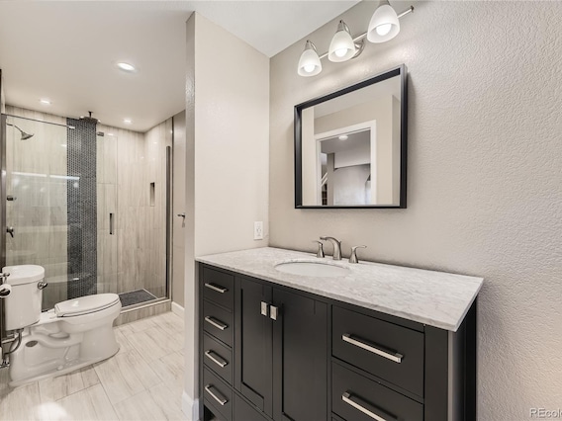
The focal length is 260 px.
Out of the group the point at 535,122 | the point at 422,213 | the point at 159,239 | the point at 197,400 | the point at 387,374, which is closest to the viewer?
the point at 387,374

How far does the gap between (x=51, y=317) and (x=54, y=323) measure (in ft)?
0.21

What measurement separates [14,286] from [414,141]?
2.70 m

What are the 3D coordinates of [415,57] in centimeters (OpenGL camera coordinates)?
(67, 76, -130)

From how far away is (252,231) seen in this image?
1859 millimetres

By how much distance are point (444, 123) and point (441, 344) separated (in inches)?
38.5

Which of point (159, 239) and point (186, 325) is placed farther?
point (159, 239)

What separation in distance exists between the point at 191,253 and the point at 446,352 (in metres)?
1.32

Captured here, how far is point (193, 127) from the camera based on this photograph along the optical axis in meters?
1.55

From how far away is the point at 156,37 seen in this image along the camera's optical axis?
1.76 metres

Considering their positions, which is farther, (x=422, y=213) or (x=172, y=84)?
(x=172, y=84)

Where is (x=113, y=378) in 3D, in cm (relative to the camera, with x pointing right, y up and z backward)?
(-123, -123, -187)

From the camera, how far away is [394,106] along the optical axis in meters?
1.35

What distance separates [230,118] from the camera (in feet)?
5.66

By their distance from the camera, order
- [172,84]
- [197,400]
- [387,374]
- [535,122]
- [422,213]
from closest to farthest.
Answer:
[387,374] → [535,122] → [422,213] → [197,400] → [172,84]

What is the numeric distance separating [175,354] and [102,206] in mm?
1908

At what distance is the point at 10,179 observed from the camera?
8.10ft

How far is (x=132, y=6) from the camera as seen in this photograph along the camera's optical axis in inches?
58.1

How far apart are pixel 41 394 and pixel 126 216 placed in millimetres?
2179

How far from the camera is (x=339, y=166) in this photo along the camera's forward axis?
1.59 m

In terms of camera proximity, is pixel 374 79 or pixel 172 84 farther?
pixel 172 84

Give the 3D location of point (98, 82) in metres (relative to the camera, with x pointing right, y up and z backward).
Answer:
(-1.65, 1.16, -2.31)

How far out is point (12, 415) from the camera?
59.5 inches
